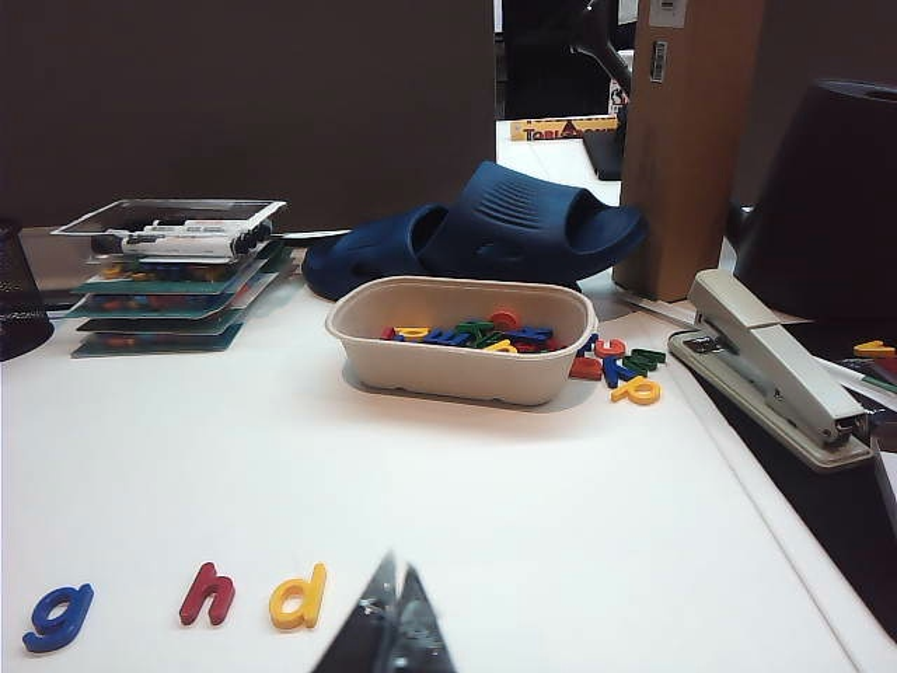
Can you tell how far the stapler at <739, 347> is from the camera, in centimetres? Somewhere near 42.3 centimetres.
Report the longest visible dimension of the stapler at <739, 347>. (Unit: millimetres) I'd put the stapler at <739, 347> at 147 millimetres.
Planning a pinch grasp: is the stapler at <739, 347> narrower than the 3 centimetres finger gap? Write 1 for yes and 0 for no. 0
